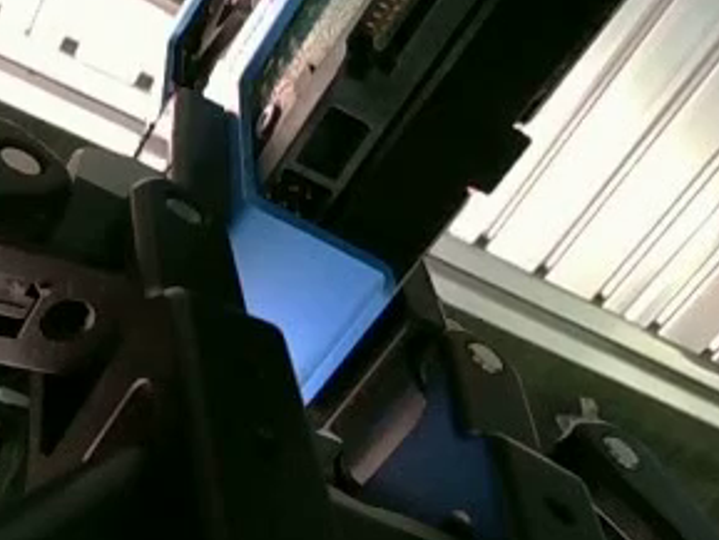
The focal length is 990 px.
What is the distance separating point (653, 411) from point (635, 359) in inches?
45.56

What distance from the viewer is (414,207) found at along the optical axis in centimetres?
13.3

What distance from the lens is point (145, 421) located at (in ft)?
0.29

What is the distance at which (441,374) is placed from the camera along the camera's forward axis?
127 mm

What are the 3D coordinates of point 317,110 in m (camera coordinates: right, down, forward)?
(-0.006, -0.020, 0.127)

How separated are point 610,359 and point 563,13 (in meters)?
0.50

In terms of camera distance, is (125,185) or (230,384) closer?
(230,384)

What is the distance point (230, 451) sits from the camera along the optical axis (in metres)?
0.08

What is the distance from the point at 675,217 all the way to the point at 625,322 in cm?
6.8

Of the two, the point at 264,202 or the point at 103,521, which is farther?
the point at 264,202

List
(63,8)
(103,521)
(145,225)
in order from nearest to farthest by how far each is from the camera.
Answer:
(103,521) < (145,225) < (63,8)

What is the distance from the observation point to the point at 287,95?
141 mm

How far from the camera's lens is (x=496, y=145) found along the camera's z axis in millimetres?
128

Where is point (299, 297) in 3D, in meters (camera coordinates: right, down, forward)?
(-0.008, 0.004, 0.136)

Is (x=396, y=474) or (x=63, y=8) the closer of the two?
(x=396, y=474)

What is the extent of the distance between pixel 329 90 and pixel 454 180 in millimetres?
20

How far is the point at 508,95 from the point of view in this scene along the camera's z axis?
12.5 cm

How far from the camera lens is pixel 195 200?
0.12 metres

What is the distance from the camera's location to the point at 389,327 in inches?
5.59

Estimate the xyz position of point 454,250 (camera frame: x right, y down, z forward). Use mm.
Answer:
(49, -11, 543)

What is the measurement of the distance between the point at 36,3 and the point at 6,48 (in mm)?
28

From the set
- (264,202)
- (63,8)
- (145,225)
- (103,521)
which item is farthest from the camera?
(63,8)
